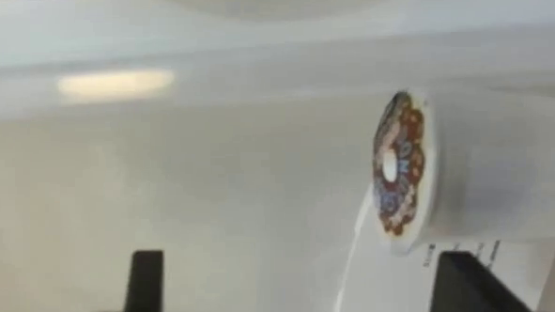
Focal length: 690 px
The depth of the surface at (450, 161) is 17.6 centimetres.
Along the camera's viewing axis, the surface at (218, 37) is 22.4 centimetres out.
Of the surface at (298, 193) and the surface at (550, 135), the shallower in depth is the surface at (550, 135).
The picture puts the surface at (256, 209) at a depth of 24.1 centimetres.
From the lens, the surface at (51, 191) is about 23.5 centimetres away.
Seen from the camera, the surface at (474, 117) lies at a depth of 17.9 centimetres.
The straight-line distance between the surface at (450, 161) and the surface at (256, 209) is 8.3 centimetres.
